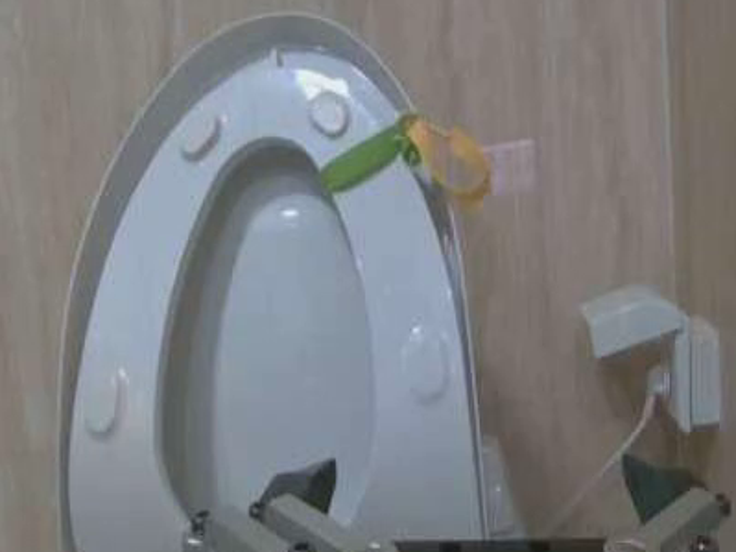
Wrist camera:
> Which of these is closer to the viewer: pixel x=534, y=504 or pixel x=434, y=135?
pixel x=434, y=135
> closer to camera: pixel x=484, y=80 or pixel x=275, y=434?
pixel x=275, y=434
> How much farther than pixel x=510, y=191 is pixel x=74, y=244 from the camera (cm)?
14.3 cm
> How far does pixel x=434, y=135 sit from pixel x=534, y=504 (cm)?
44.9 cm
